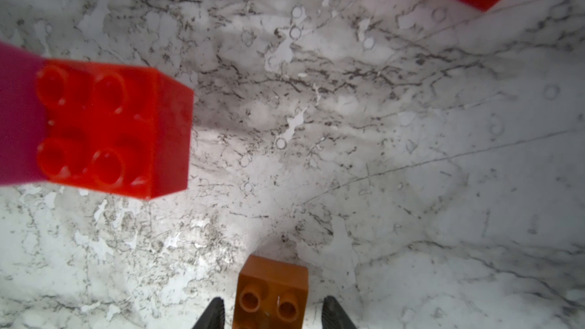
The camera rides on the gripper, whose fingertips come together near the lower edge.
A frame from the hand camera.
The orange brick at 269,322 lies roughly 0.6 centimetres from the fingertips.
